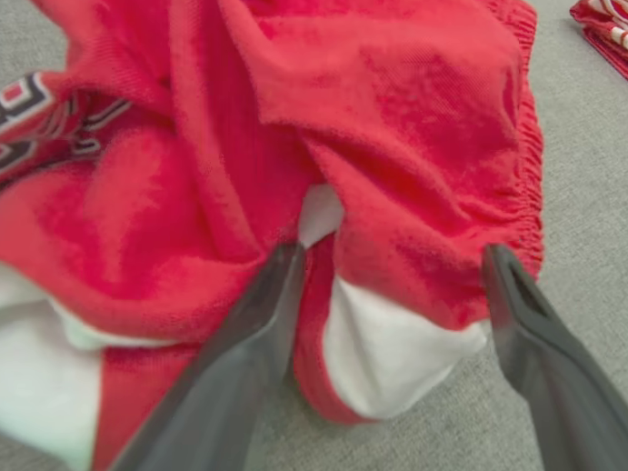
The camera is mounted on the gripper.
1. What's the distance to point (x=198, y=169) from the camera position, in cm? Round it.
9 centimetres
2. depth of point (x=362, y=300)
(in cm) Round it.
10 centimetres
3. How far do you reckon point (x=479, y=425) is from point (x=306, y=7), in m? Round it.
0.14 metres
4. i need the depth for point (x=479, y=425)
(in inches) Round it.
5 inches
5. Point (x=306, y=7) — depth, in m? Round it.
0.12 metres
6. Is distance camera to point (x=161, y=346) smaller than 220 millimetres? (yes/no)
yes
